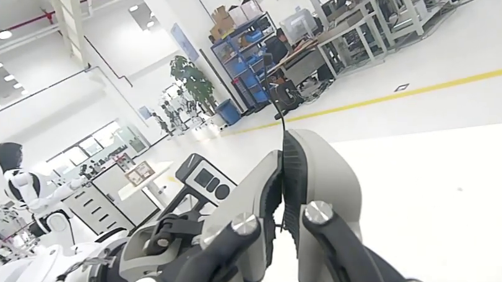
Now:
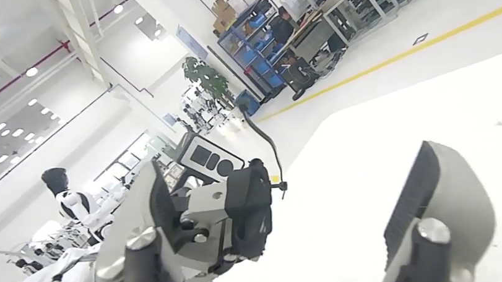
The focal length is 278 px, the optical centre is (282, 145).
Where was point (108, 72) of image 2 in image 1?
[89, 52]
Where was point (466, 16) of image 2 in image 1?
[443, 76]
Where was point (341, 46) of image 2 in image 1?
[329, 77]
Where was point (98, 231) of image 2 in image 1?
[43, 218]
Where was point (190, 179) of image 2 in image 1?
[187, 196]
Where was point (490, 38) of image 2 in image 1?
[460, 100]
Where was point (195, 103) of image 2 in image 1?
[175, 102]
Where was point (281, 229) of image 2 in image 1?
hidden
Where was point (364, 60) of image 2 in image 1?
[348, 95]
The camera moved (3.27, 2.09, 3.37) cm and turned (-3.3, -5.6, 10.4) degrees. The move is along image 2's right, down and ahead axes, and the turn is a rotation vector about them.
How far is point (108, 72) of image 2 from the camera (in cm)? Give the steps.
Same point in image 1: (89, 52)
Lens distortion: small
Without the rotation = (89, 52) rotated by (3.3, 5.6, -10.4) degrees = (110, 73)
Parallax in x = 110 - 108 = 2 px, too small to triangulate
Depth ≈ 652.1 cm
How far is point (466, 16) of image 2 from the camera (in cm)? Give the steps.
Same point in image 1: (443, 76)
Lens distortion: small
Without the rotation = (443, 76) rotated by (3.3, 5.6, -10.4) degrees = (467, 21)
Parallax in y = 21 - 16 = 5 px, too small to triangulate
Depth ≈ 216.1 cm
